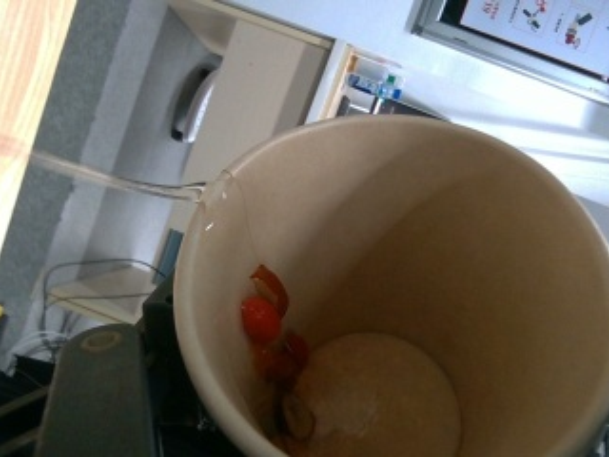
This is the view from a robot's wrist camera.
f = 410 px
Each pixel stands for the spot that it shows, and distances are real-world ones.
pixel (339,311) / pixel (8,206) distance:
16.9 inches
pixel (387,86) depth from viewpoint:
60.1 inches
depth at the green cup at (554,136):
Not found
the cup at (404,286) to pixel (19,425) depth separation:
2.8 inches
